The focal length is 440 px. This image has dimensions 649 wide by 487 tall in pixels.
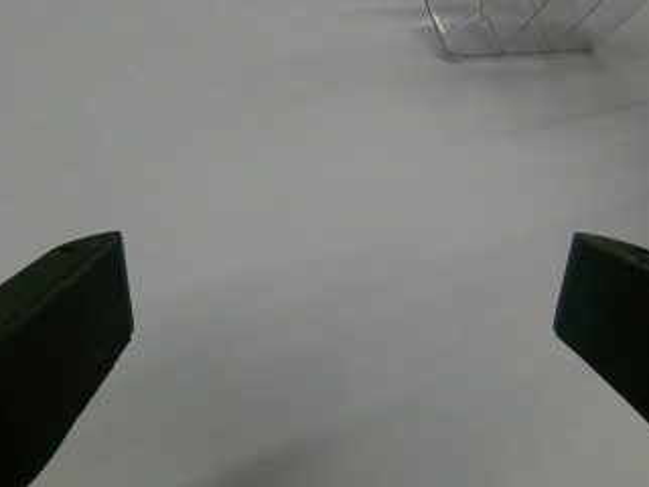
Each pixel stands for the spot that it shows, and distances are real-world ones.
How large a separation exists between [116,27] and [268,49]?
0.321ft

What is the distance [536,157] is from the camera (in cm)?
24.7

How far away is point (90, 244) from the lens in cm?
8.1

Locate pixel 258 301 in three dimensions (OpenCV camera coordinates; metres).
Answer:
(-0.026, 0.023, 0.171)

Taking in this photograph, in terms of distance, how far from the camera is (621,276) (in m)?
0.08

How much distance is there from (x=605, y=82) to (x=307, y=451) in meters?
0.31

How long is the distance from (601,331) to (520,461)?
0.272ft

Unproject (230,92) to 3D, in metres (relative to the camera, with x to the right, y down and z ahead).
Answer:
(-0.054, -0.086, 0.249)

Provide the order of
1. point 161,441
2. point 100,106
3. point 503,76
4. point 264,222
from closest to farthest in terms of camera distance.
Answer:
1. point 161,441
2. point 264,222
3. point 100,106
4. point 503,76

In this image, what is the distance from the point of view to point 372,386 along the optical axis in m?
0.16

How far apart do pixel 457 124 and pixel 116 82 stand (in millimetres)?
195

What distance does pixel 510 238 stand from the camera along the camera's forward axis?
20.8 centimetres

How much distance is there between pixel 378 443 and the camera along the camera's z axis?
0.477ft

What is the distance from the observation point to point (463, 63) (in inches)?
11.78

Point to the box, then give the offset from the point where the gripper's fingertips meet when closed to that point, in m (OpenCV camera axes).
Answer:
(520, 25), offset (0.121, -0.145, 0.178)

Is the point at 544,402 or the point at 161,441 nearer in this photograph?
the point at 161,441

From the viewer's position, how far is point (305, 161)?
222 mm

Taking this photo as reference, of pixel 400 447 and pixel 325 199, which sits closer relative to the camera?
pixel 400 447
